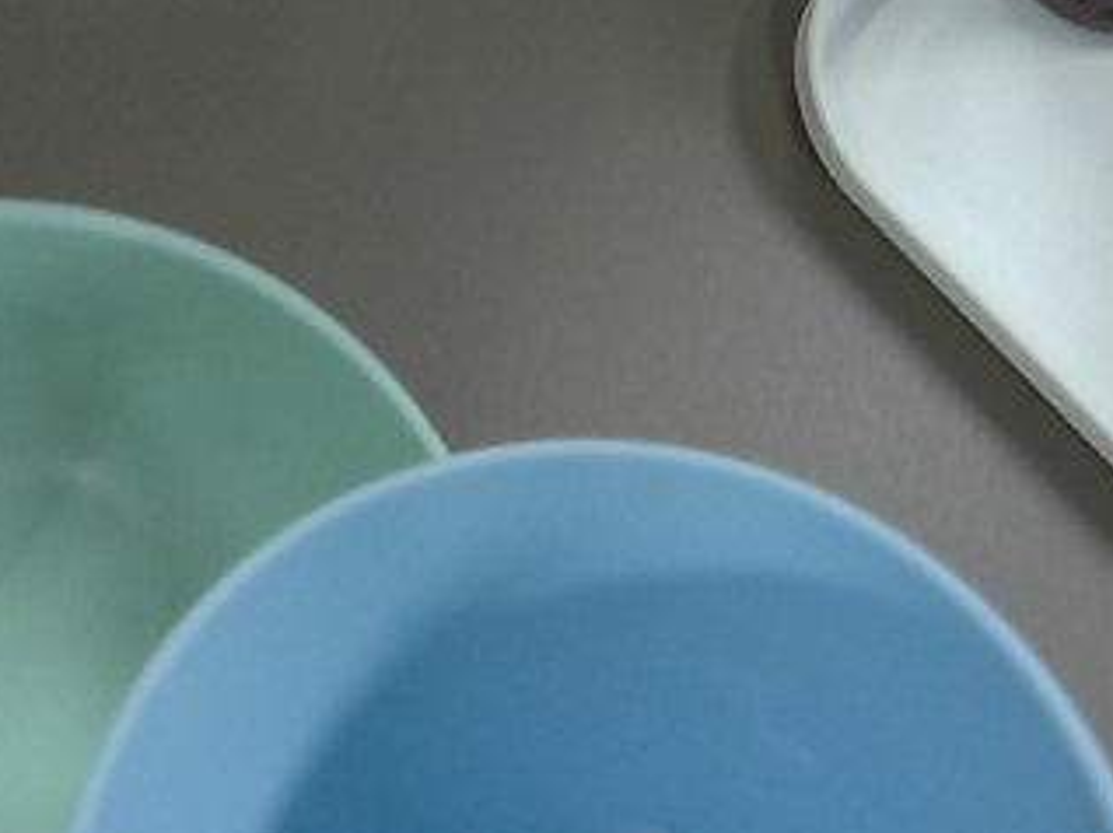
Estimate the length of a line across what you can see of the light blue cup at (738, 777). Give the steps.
True size ≈ 8.1 cm
Edges: (96, 777), (1111, 777)
Size in the image = 1111 - 96 = 1015 px
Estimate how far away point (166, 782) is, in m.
0.13
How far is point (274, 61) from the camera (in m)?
0.29
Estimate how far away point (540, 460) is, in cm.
14.3
